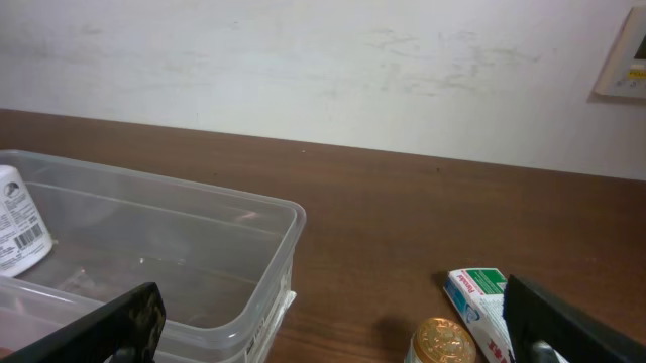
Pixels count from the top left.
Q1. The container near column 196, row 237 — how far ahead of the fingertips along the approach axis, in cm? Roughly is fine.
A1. 19 centimetres

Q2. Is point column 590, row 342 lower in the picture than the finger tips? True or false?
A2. true

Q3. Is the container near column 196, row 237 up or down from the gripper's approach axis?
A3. down

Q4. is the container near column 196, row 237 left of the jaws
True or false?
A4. true

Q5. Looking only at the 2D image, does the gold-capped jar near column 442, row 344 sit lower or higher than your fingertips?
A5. lower

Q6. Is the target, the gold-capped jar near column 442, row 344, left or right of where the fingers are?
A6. right

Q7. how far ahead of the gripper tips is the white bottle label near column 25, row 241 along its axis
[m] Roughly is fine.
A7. 0.19 metres

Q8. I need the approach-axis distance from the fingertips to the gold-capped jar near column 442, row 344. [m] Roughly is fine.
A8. 0.08 metres

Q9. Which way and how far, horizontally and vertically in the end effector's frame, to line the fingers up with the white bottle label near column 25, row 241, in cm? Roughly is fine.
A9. left: 29 centimetres / down: 11 centimetres

